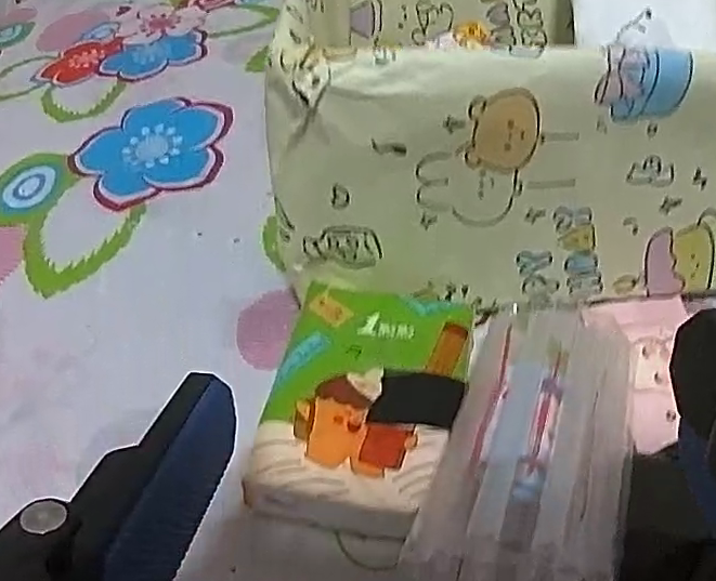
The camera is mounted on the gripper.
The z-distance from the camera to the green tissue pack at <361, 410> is eighteen centimetres.
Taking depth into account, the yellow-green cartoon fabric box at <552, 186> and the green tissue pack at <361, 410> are eight centimetres apart.
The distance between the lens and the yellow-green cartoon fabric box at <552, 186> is nineteen centimetres.
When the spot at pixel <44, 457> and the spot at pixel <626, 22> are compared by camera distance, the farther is the spot at pixel <626, 22>.
